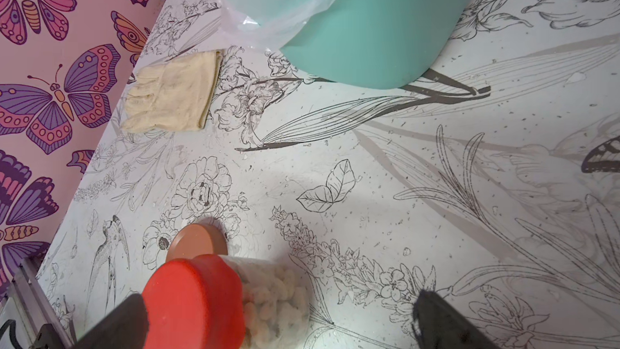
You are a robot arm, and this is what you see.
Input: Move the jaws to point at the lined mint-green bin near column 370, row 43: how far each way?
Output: Right 2.7in; up 2.5in
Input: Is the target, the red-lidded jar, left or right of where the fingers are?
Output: Left
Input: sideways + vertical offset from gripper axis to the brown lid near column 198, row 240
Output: Left 3.8in; down 5.6in
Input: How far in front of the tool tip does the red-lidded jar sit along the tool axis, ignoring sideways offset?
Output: About 1.8in
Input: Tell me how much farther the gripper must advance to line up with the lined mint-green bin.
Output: About 6.6in
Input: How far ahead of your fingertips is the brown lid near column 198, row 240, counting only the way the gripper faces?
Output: About 7.2in
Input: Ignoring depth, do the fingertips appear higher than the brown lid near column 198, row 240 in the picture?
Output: No
